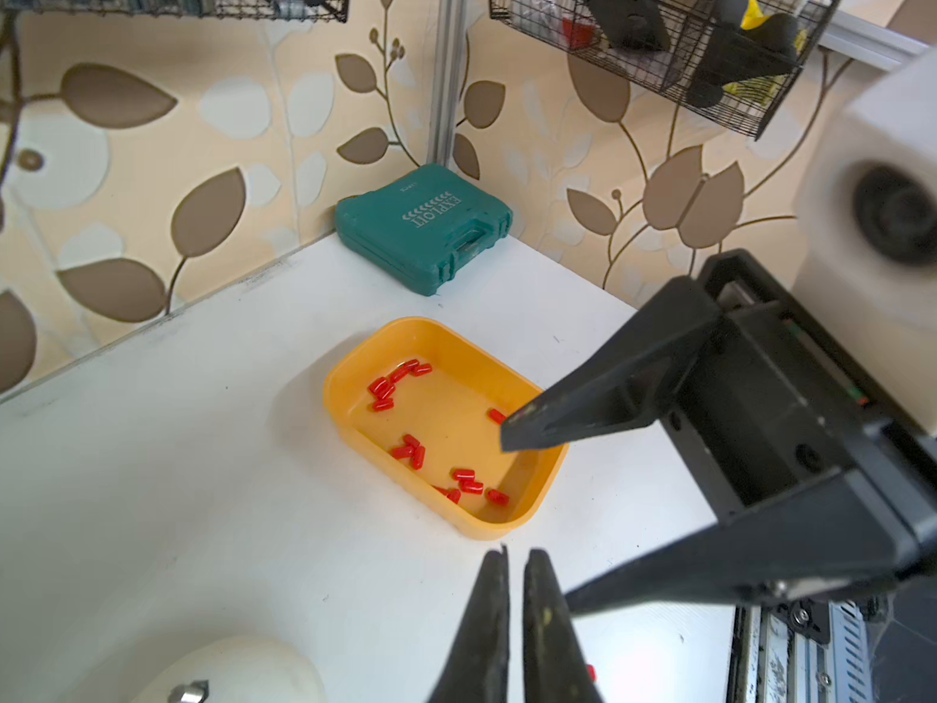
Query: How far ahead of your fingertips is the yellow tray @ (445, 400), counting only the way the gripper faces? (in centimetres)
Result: approx. 34.2 cm
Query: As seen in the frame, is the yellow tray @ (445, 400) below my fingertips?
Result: no
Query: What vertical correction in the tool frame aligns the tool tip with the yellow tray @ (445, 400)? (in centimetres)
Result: down 18.9 cm
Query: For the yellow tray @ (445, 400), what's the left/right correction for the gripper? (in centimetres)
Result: left 8.8 cm
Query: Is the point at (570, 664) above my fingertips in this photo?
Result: no
